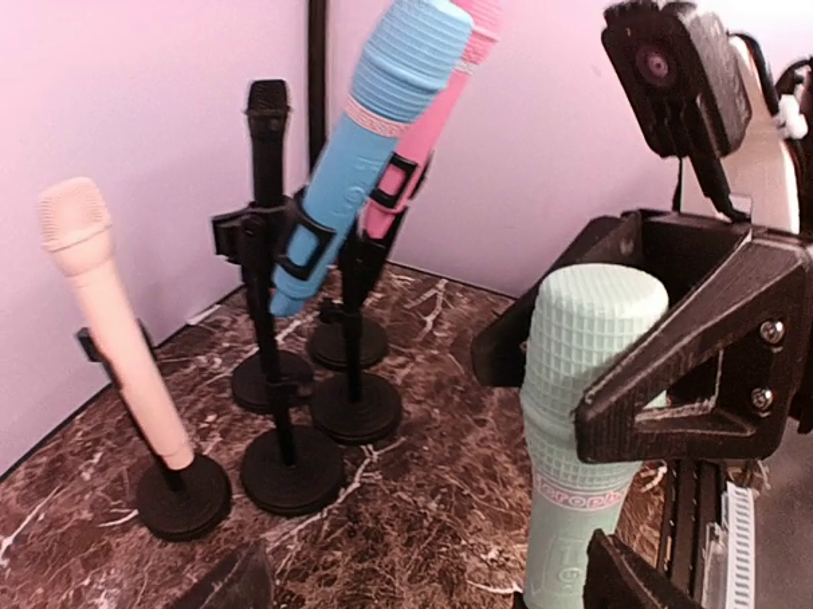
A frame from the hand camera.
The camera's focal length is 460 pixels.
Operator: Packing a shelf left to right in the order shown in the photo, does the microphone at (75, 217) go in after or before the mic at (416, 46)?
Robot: before
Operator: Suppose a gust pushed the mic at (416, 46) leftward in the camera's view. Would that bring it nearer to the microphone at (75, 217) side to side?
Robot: yes
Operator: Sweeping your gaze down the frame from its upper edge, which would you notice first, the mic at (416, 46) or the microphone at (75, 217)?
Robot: the mic
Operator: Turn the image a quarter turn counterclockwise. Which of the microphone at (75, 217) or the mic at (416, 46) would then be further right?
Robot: the microphone
